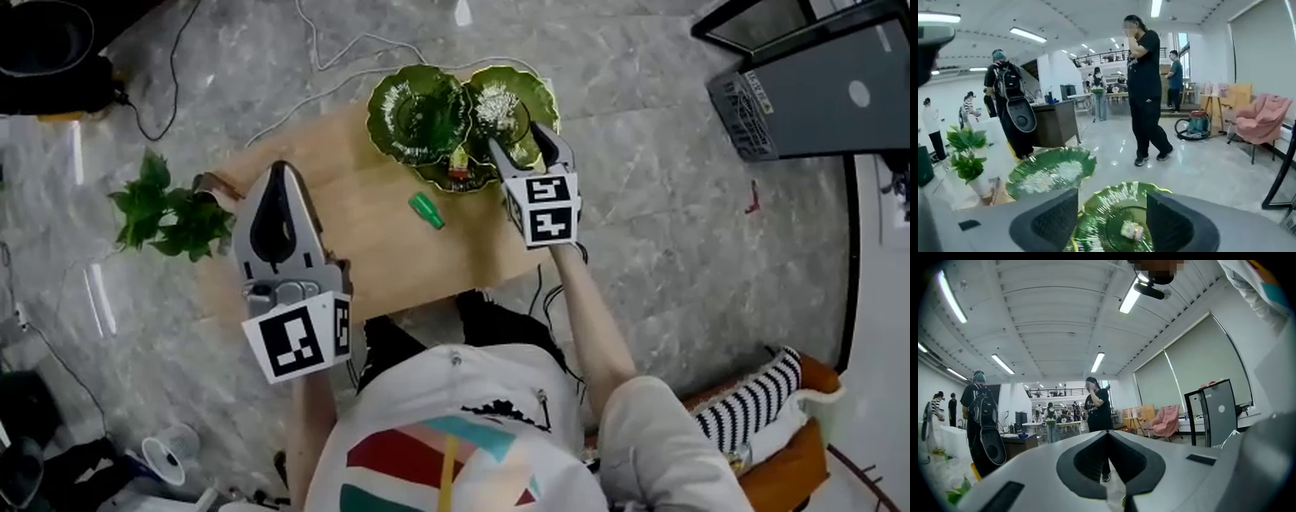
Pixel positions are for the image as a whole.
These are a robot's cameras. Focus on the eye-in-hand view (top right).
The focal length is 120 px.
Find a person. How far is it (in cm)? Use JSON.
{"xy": [1144, 85], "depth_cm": 103.5}
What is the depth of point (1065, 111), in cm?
164.4
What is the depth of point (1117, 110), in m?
4.406
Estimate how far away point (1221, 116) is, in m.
1.954
